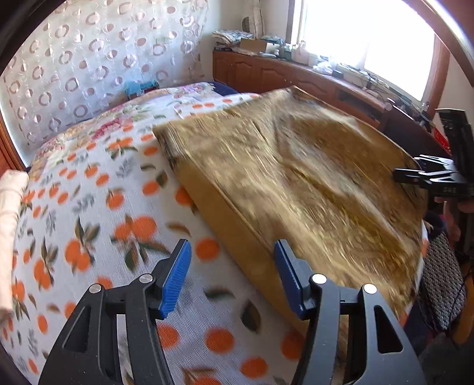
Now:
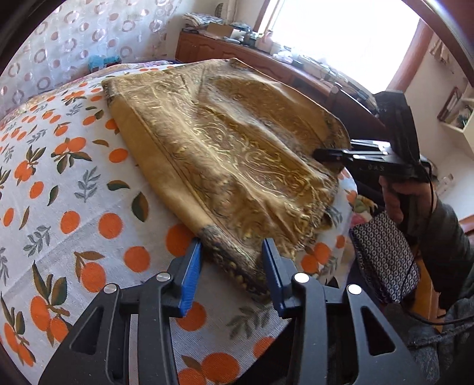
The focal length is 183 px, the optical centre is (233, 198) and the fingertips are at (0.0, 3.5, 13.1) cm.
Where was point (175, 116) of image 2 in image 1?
[271, 192]
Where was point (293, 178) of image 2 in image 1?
[391, 258]
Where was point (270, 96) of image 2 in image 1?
[350, 139]
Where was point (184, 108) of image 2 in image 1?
[271, 172]
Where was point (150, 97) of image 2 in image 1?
[230, 162]
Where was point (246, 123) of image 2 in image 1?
[341, 191]
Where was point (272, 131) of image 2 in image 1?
[363, 192]
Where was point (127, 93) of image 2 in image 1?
[196, 154]
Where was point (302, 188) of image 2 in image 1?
[398, 269]
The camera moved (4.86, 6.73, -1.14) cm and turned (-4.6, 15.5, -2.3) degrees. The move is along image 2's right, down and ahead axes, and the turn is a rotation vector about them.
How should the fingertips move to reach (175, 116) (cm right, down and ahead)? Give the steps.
Same point in image 1: (271, 192)
Lens distortion: too large to triangulate
Estimated depth ≈ 16.7 cm
Right of the camera ≈ -5.9 cm
Down from the camera ≈ -8.4 cm
From the fingertips = (right, down, depth) - fingertips = (-5.9, -8.4, 16.7) - (0.0, 3.5, 13.1) = (-5.9, -11.9, 3.6) cm
Between the fingers? no
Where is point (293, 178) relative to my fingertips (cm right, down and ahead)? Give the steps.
Same point in image 1: (391, 258)
Lens distortion: too large to triangulate
Estimated depth ≈ 15.7 cm
Right of the camera ≈ 5.4 cm
Down from the camera ≈ -1.8 cm
From the fingertips = (right, down, depth) - fingertips = (5.4, -1.8, 15.7) - (0.0, 3.5, 13.1) = (5.4, -5.3, 2.6) cm
Between the fingers? no
